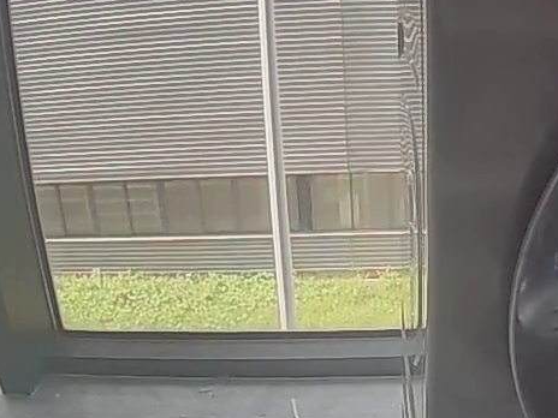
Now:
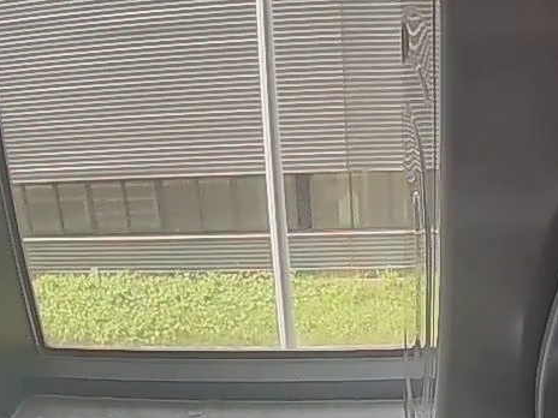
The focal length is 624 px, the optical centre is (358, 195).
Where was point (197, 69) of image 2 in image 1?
[202, 67]
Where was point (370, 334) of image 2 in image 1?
[370, 324]
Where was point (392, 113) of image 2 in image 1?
[389, 111]
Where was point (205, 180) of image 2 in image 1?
[206, 181]
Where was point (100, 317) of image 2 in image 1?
[103, 315]
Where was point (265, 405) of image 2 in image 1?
[270, 382]
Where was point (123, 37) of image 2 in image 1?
[137, 35]
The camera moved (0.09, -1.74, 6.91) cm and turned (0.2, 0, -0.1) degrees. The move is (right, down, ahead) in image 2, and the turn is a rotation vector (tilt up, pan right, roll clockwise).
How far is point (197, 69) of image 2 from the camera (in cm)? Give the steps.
Same point in image 1: (202, 67)
Lens distortion: small
Without the rotation = (202, 67) rotated by (-0.2, 0, 0.1) degrees = (202, 69)
Parallax in x = 202 - 197 = 5 px, too small to triangulate
Depth by eye ≈ 98.8 cm
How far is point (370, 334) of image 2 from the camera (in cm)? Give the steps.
Same point in image 1: (370, 324)
Lens distortion: small
Without the rotation = (370, 324) rotated by (-0.2, 0, 0.1) degrees = (370, 326)
Parallax in y = 326 - 334 = -8 px, too small to triangulate
Depth by eye ≈ 112.7 cm
